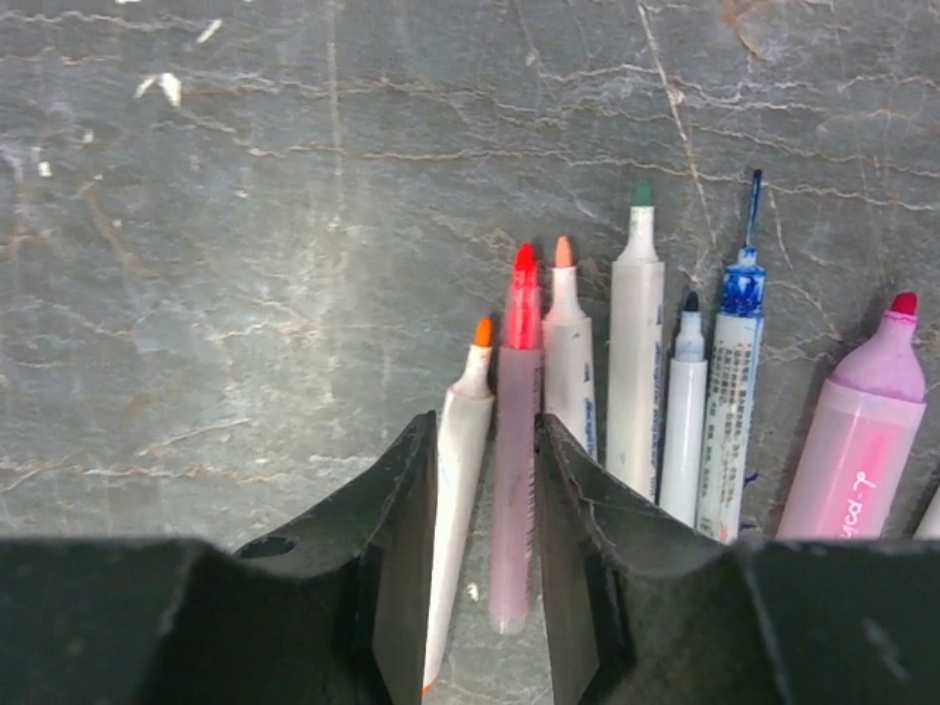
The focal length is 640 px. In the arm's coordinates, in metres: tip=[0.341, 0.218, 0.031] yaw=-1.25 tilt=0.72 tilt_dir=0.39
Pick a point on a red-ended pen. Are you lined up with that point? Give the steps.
Red-ended pen: pixel (520, 356)
Going straight down, the gripper lands at: (490, 409)
Gap right in the image ≈ 0.008 m
Gap up in the image ≈ 0.015 m
Image right, in the arm's axes = (cos(yaw), sin(yaw)) = (cos(-1.25), sin(-1.25)) = (0.315, -0.949)
Image up, in the arm's axes = (-sin(yaw), cos(yaw)) = (0.949, 0.315)
Move = gap right × image right + gap up × image up = 0.008 × (0.315, -0.949) + 0.015 × (0.949, 0.315) = (0.017, -0.003) m
Goal = tip + move = (0.341, 0.218) + (0.017, -0.003) = (0.358, 0.215) m
Distance to move = √(0.017² + (-0.003)²) = 0.017 m
Lined up (within 0.02 m)? 0.017 < 0.02, so yes
